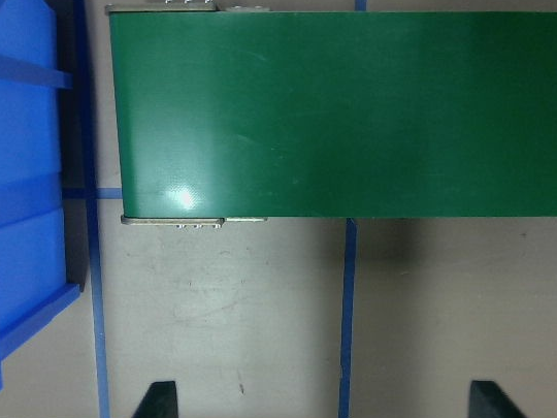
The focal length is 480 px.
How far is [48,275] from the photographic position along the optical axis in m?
0.42

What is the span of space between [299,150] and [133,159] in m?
0.13

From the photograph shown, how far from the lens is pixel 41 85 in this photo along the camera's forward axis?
1.234ft

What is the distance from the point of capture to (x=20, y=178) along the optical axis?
36.7 centimetres

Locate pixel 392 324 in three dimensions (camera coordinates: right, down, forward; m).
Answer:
(0.111, 0.112, 0.459)

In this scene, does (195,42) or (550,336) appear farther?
(550,336)

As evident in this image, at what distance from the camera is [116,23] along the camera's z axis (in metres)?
0.35

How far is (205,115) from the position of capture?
1.183 ft

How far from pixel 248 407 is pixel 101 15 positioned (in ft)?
1.28

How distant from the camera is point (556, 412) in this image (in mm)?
470

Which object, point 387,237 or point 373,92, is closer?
point 373,92

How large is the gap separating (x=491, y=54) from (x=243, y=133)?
19.1 cm

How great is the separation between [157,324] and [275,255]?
135 millimetres

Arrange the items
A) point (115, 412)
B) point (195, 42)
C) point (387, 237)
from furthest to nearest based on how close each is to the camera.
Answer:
point (115, 412) > point (387, 237) > point (195, 42)

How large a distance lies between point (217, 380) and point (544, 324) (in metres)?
0.33

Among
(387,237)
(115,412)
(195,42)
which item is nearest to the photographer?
(195,42)

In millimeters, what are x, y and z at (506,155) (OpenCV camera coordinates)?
(174, -41, 359)

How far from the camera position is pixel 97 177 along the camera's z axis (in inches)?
17.41

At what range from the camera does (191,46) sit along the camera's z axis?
35.2 centimetres

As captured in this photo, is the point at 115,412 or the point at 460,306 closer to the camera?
the point at 460,306

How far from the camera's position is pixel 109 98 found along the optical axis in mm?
429

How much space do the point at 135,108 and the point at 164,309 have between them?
199mm

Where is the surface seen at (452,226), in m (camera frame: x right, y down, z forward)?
(0.162, 0.016, 0.440)
